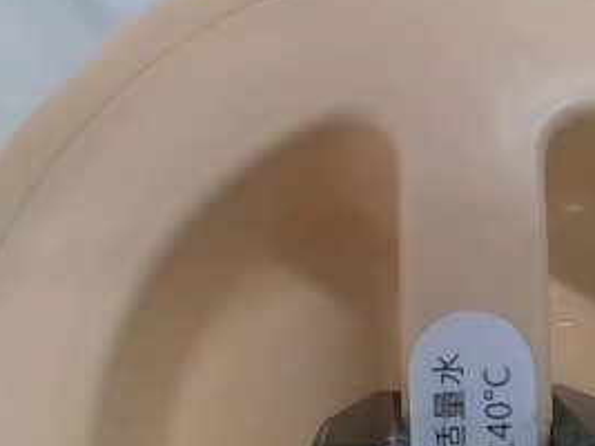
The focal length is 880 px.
The depth at the cream lid near (188, 324) is 0.111 metres.
The straight-line distance between the spot at (353, 114) and the spot at (188, 422) is 0.044 metres.
The camera is separated from the spot at (45, 331) by 0.104 metres.
